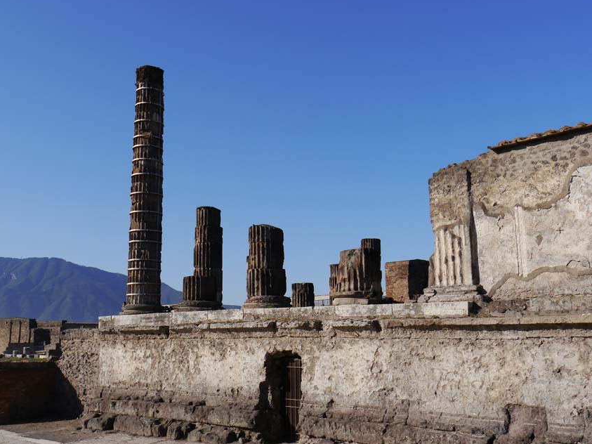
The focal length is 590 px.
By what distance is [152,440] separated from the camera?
966 centimetres

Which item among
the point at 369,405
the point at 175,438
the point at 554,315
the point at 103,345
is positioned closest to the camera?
the point at 554,315

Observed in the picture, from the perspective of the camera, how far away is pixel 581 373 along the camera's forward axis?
629cm

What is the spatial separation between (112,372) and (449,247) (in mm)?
7216

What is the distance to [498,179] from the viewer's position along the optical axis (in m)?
7.84

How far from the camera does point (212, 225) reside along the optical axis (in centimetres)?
1403

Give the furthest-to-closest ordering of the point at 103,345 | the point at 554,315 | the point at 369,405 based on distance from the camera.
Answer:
the point at 103,345
the point at 369,405
the point at 554,315

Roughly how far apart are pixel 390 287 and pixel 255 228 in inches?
279

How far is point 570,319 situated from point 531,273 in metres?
1.09

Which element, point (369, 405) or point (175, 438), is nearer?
point (369, 405)

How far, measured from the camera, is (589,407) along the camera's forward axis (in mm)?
6194

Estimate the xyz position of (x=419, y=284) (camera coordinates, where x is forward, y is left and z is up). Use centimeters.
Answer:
(1704, -362, -182)

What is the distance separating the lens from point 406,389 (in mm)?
7565

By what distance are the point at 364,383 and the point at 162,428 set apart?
158 inches

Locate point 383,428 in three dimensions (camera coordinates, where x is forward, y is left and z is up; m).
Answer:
(7.55, -1.13, -2.69)

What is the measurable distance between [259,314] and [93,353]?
4.54 m

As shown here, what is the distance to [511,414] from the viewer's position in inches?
263

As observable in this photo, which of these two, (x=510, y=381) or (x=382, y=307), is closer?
(x=510, y=381)

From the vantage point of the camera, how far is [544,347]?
21.6ft

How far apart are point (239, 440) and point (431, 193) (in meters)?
4.81

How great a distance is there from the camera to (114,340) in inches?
462

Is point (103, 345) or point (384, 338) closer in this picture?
point (384, 338)

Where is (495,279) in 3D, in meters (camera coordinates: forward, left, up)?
(7.69, -2.64, -0.77)
